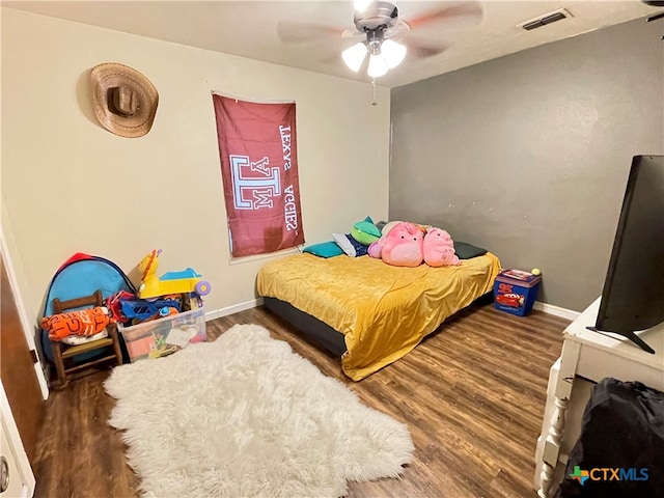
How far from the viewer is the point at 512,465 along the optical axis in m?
1.49

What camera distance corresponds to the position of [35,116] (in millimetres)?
2066

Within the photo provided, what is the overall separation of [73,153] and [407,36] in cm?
256

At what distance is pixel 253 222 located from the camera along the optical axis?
310cm

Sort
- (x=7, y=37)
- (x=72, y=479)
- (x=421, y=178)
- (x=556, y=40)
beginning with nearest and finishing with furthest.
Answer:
(x=72, y=479)
(x=7, y=37)
(x=556, y=40)
(x=421, y=178)

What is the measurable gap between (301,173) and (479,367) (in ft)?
7.86

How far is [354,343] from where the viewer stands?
2047mm

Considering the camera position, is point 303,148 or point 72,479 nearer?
point 72,479

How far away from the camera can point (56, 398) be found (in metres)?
1.98

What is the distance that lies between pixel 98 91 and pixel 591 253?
4.01 m

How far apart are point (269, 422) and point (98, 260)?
1725mm

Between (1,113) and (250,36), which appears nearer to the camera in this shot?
(1,113)

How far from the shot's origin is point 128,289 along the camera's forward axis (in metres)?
2.43

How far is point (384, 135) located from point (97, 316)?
3502 mm

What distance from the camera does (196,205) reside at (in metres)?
2.79

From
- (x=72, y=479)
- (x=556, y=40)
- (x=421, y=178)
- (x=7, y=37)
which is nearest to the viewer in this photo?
(x=72, y=479)

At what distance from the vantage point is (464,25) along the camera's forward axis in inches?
88.7

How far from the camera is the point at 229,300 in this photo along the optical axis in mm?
3100

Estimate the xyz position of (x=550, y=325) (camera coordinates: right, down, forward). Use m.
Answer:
(1.91, 0.67, 2.78)

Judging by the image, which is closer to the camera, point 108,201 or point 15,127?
point 15,127

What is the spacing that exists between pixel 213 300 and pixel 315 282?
3.61 ft

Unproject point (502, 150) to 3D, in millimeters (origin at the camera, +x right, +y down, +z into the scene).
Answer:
(1659, -953, 3090)

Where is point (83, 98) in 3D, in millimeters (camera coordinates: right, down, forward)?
(-1725, -1048, 2207)
